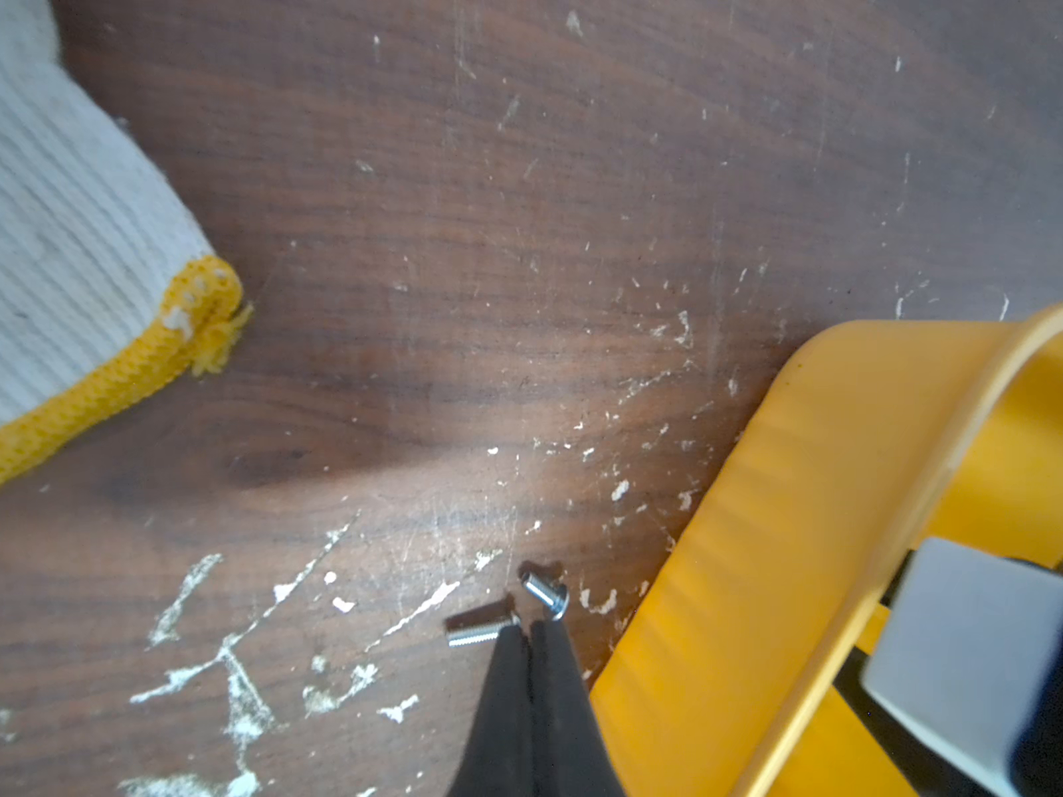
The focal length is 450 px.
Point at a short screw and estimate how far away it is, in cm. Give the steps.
Location: (553, 593)
Endpoints: (533, 571), (565, 610)
Size in pixels = sqrt((565 - 533)^2 + (610 - 571)^2) = 50 px
True size: about 1.6 cm
Depth = focal length * true size / size in pixels = 450 * 1.6 / 50 = 14.4 cm
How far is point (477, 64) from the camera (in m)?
0.109
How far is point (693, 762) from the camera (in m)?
0.122
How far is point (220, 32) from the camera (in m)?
0.089
